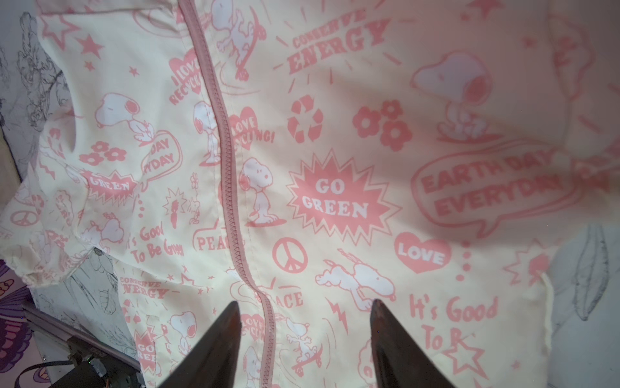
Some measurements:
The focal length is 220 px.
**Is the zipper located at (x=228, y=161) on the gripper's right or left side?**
Left, I think.

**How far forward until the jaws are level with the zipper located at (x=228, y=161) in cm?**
That'd be 12 centimeters.

